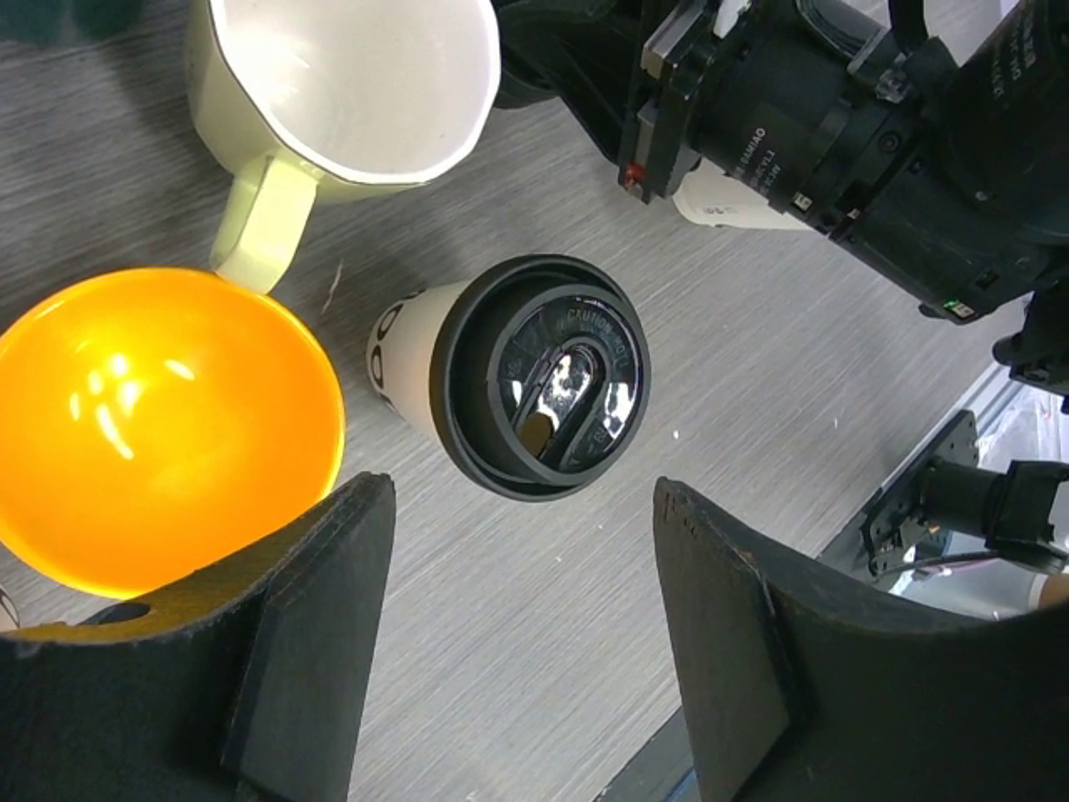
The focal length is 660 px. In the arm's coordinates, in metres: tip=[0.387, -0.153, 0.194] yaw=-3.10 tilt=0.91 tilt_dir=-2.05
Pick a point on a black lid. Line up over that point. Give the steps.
Black lid: at (540, 351)
Spot straight below the gripper: (352, 420)
Error right in the picture ≈ 0.044 m
Error up in the picture ≈ 0.027 m
Picture right, in the arm's axes = (cos(yaw), sin(yaw)) = (cos(-3.10), sin(-3.10)) = (-0.999, -0.042)
Picture up, in the arm's axes = (-sin(yaw), cos(yaw)) = (0.042, -0.999)
Move = error right × picture right + error up × picture up = 0.044 × (-0.999, -0.042) + 0.027 × (0.042, -0.999) = (-0.043, -0.029) m
New position = tip + move = (0.387, -0.153) + (-0.043, -0.029) = (0.344, -0.182) m
Distance to move = √((-0.043)² + (-0.029)²) = 0.052 m
Lined up before the move (within 0.02 m)? 0.052 ≥ 0.02, so no
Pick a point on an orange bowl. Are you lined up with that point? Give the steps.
Orange bowl: at (172, 410)
Spot straight below the gripper: (352, 420)
Error right in the picture ≈ -0.057 m
Error up in the picture ≈ 0.004 m
Picture right, in the arm's axes = (cos(yaw), sin(yaw)) = (cos(-3.10), sin(-3.10)) = (-0.999, -0.042)
Picture up, in the arm's axes = (-sin(yaw), cos(yaw)) = (0.042, -0.999)
Move = error right × picture right + error up × picture up = -0.057 × (-0.999, -0.042) + 0.004 × (0.042, -0.999) = (0.057, -0.002) m
New position = tip + move = (0.387, -0.153) + (0.057, -0.002) = (0.444, -0.155) m
Distance to move = √(0.057² + (-0.002)²) = 0.057 m
Lined up (within 0.02 m)? 0.057 ≥ 0.02, so no
